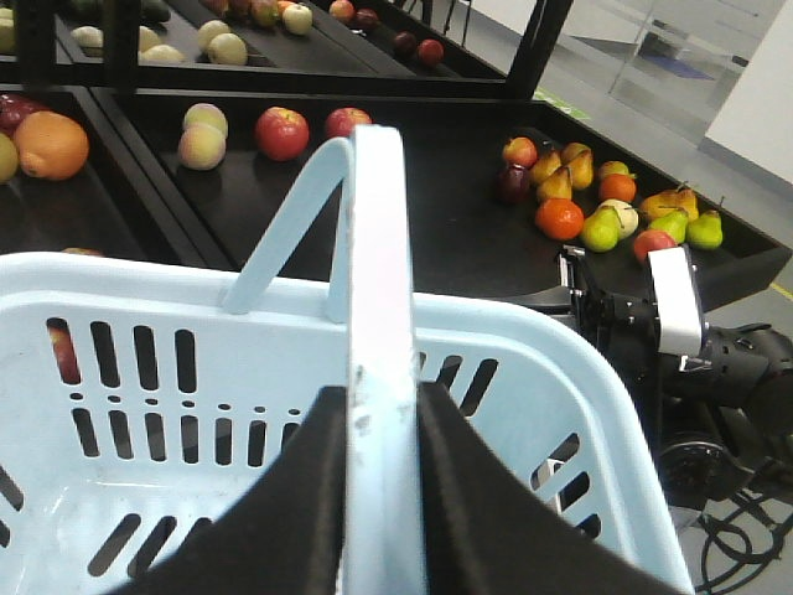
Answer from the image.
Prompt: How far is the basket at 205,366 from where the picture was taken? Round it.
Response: 27 cm

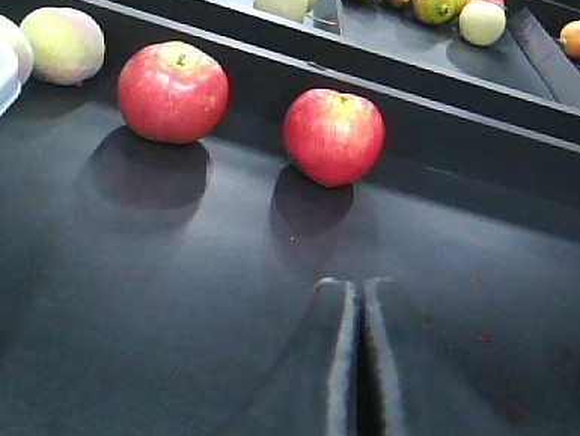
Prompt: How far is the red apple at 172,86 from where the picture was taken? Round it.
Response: 66 cm

